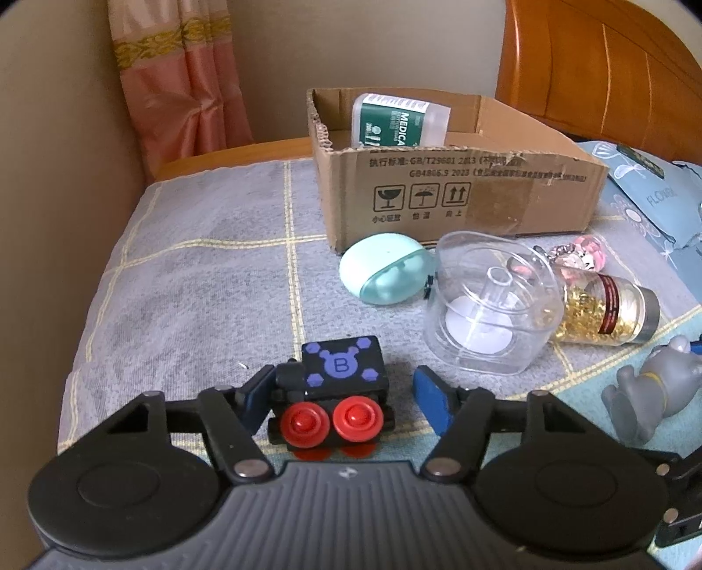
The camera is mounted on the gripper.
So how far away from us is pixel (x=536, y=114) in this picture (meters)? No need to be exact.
0.67 m.
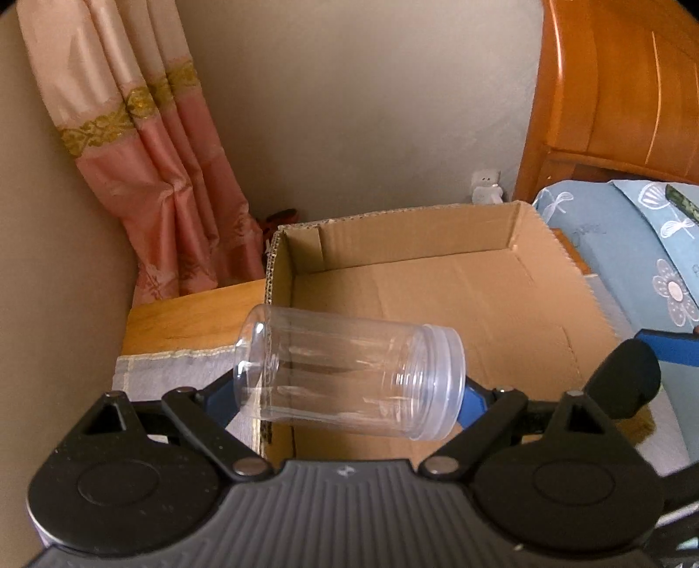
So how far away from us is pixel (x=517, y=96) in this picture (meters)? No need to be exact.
0.63 m.
